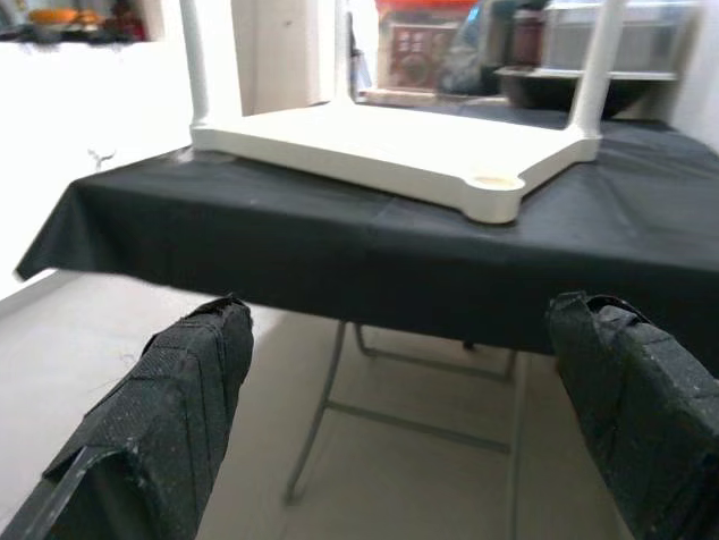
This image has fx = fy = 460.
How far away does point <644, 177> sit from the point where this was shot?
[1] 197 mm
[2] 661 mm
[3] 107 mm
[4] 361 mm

2

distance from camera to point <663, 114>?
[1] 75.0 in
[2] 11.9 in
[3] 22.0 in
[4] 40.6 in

4

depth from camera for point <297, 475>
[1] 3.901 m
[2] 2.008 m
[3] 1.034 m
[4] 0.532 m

3

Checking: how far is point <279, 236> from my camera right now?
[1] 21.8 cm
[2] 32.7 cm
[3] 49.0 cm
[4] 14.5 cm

3

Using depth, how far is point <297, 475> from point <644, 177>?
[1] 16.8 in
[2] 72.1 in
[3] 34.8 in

3

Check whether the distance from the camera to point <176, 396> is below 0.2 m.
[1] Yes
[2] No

1

